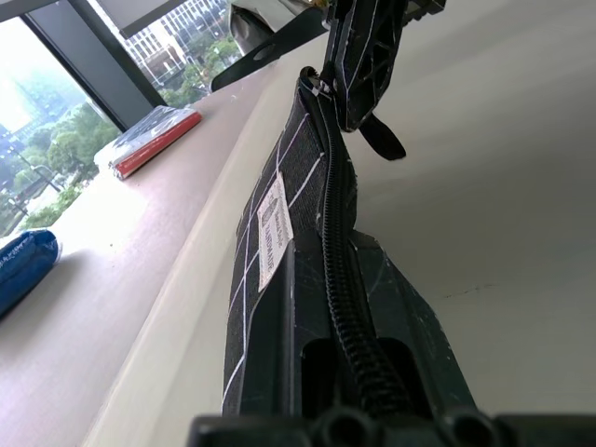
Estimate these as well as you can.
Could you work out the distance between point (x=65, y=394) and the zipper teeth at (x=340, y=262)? 0.255 meters
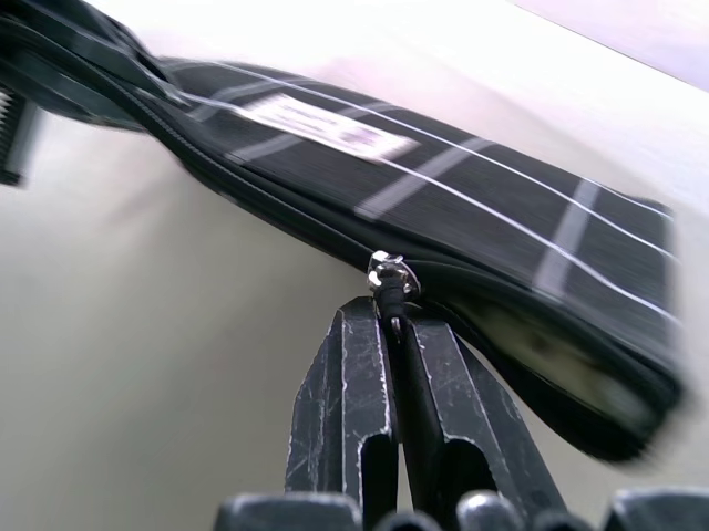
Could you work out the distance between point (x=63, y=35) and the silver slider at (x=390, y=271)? 0.111 meters
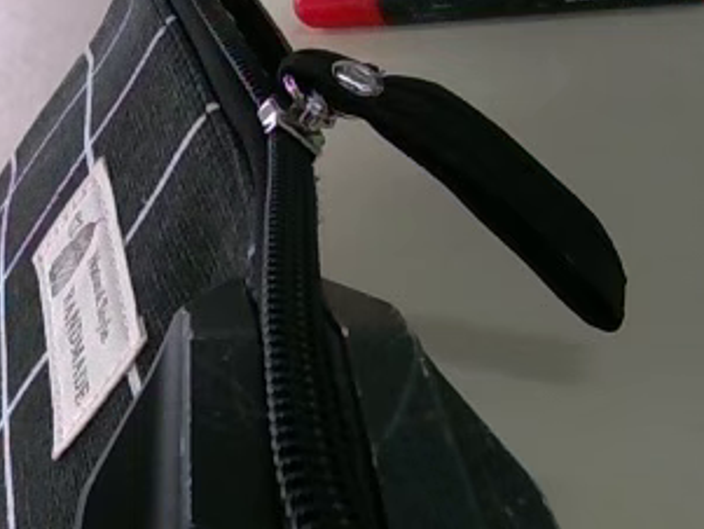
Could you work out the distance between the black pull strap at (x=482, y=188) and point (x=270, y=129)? 0.028 meters
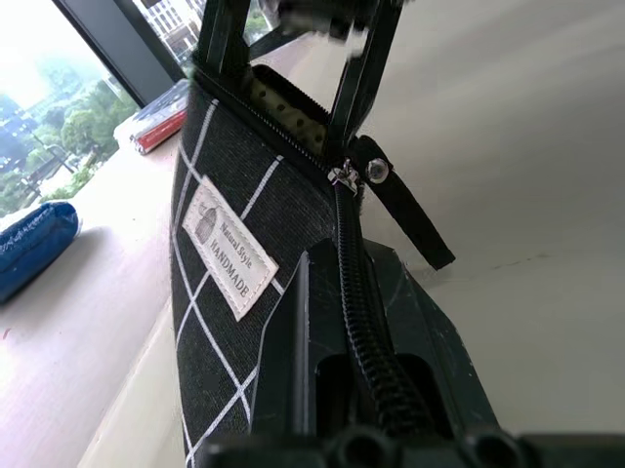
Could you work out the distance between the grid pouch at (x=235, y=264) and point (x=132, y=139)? 0.505 meters
